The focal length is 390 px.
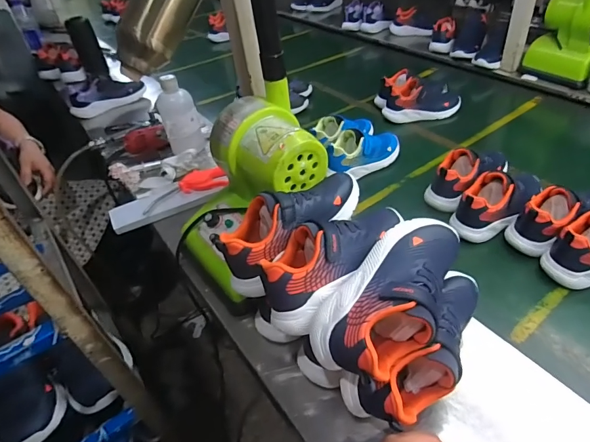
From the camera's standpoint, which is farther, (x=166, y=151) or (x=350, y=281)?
(x=166, y=151)

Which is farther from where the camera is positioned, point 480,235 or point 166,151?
point 166,151

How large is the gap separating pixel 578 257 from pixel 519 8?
77.6cm

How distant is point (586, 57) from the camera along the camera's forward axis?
904 millimetres

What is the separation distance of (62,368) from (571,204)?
82.6cm

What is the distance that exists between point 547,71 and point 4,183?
1229mm

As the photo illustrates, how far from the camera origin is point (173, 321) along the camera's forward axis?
1.392m

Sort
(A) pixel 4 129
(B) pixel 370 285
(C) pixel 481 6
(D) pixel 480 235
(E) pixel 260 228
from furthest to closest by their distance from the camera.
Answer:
1. (C) pixel 481 6
2. (A) pixel 4 129
3. (D) pixel 480 235
4. (E) pixel 260 228
5. (B) pixel 370 285

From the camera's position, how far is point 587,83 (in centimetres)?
91.9

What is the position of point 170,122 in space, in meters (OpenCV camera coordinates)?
(-0.260, -0.210, 0.844)

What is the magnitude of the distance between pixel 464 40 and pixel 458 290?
103.3 cm

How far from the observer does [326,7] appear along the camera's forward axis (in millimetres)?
1731

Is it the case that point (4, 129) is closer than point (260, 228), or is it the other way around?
point (260, 228)

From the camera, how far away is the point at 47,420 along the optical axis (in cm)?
62.5

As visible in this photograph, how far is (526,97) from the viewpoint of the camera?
3.478ft

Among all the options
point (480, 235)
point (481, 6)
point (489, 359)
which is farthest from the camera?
point (481, 6)

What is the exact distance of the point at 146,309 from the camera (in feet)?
4.407

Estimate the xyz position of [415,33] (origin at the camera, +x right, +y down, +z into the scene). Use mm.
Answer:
(445, -696, 1372)

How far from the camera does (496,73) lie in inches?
42.86

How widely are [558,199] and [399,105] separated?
18.28 inches

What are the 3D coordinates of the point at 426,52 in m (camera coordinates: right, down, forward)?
(0.445, -0.570, 1.256)

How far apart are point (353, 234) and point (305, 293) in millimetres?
91

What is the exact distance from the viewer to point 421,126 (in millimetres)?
986
